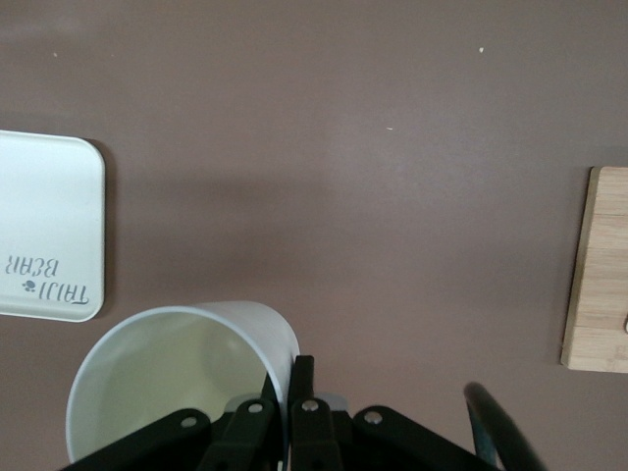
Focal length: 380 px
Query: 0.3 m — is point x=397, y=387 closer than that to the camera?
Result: no
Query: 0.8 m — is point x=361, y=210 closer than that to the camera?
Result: yes
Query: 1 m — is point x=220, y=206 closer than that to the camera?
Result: yes
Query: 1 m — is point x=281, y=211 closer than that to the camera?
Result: yes
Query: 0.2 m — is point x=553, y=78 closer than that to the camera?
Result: no
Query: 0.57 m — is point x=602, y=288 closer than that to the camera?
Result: yes
